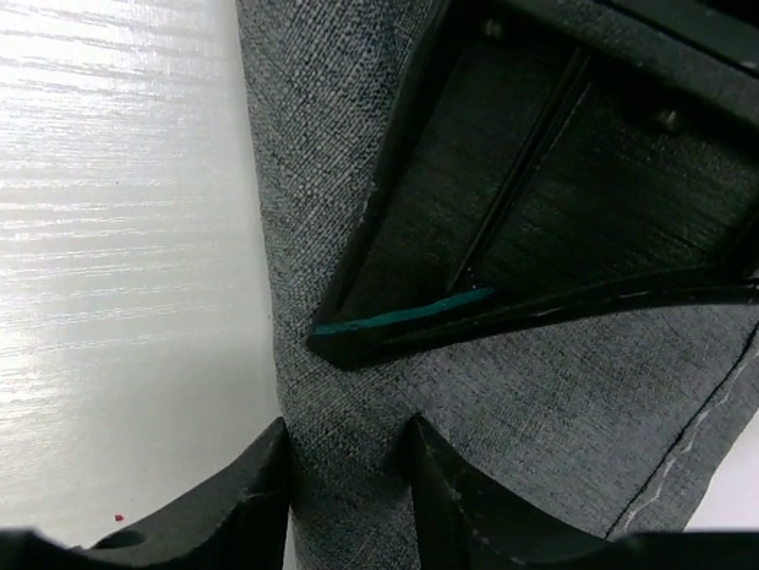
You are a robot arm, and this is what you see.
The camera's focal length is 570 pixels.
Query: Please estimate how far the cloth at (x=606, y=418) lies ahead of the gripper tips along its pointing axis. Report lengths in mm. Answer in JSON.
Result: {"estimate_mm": 22}
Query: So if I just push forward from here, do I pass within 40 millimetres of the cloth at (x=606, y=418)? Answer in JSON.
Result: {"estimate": false}
